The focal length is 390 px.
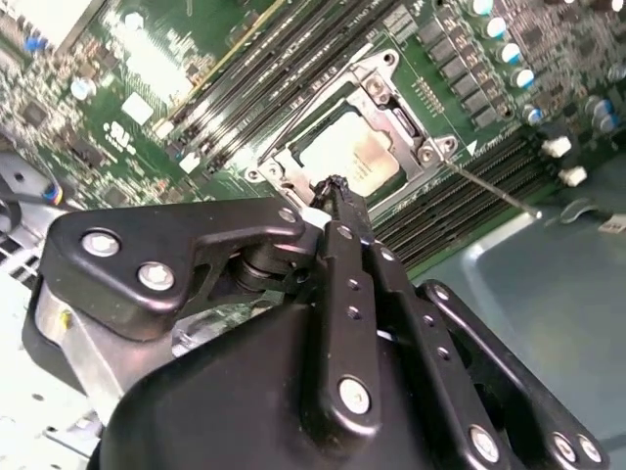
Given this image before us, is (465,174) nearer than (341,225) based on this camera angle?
No

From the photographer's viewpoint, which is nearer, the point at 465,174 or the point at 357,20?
the point at 357,20

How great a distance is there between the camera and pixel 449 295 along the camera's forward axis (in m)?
0.124

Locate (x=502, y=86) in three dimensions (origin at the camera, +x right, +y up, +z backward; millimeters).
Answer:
(97, 74, -195)

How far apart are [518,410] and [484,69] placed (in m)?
0.163

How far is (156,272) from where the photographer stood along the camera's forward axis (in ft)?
0.239

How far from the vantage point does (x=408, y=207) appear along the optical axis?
22.9cm

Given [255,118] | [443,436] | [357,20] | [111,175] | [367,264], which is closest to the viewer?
[443,436]

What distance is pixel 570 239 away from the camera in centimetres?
19.8

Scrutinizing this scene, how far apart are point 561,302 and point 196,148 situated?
0.197 meters

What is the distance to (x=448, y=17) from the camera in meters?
0.181

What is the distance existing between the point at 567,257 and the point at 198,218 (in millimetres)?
185

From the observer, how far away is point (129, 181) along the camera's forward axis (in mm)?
229

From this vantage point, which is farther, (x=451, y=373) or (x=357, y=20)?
(x=357, y=20)

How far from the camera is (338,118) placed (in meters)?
0.198

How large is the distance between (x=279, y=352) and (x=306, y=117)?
153 mm

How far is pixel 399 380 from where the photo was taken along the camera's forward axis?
8.4 cm

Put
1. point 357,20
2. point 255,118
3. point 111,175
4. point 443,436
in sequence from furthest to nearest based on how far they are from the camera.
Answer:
1. point 111,175
2. point 255,118
3. point 357,20
4. point 443,436

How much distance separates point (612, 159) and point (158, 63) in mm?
248

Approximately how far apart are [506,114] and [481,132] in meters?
0.015

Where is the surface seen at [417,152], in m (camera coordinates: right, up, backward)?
(0.057, 0.043, -0.210)

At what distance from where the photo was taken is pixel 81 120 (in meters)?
0.211

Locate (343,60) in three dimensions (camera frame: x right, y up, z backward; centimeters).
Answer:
(1.6, 8.5, -19.1)
